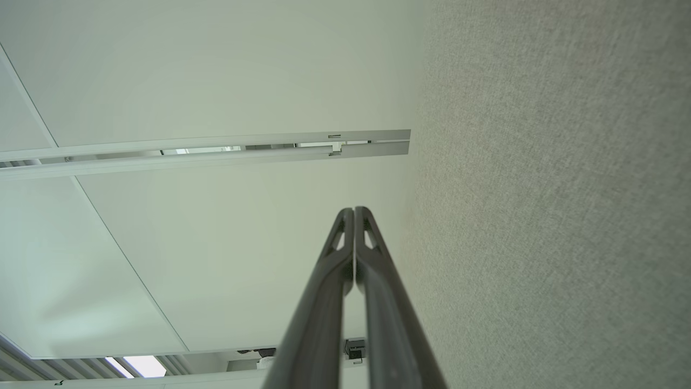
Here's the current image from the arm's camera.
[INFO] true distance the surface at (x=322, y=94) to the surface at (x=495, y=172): 22.3 inches
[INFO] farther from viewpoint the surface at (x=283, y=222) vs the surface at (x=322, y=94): the surface at (x=283, y=222)
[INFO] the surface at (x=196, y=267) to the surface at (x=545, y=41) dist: 43.8 inches
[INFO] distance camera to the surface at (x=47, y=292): 38.1 inches
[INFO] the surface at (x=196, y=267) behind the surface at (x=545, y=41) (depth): 32.5 inches
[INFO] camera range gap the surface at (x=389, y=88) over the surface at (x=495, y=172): 19.1 inches
